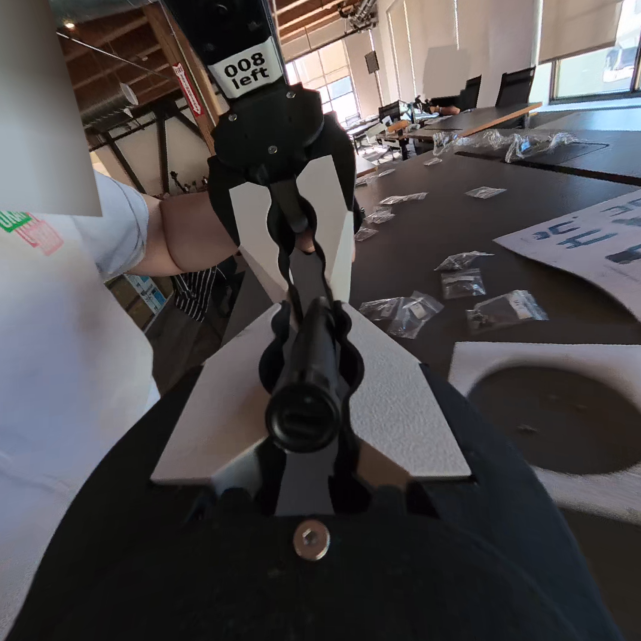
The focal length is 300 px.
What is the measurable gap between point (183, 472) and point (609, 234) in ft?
1.456

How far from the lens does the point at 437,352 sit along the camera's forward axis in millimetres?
273

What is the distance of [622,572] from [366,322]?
0.161 metres

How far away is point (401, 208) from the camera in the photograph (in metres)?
0.632

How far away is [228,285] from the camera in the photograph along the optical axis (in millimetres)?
2062

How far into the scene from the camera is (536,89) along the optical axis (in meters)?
4.384

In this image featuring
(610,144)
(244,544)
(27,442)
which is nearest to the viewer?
(244,544)

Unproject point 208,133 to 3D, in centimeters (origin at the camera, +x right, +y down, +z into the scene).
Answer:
(-128.3, -213.1, 349.7)

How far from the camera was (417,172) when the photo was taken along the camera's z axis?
32.52 inches

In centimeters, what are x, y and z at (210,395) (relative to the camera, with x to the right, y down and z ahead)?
(-3.0, 2.1, 8.2)

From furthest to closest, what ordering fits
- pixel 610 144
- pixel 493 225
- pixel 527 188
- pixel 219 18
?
pixel 610 144, pixel 527 188, pixel 493 225, pixel 219 18

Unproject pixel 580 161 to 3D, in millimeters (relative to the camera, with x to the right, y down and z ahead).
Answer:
(441, -269, 525)

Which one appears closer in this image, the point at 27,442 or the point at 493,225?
the point at 27,442

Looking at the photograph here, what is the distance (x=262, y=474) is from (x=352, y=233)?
0.136m

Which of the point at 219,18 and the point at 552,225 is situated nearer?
the point at 219,18

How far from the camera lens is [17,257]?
201 millimetres

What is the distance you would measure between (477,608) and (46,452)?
0.239 meters

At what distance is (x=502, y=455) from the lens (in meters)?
0.067

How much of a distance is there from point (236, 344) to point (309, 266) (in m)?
0.439

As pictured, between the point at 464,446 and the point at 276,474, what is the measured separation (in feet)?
0.612

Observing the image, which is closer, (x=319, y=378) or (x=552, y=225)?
(x=319, y=378)

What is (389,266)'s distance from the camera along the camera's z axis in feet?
1.445

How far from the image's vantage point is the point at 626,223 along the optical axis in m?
0.332
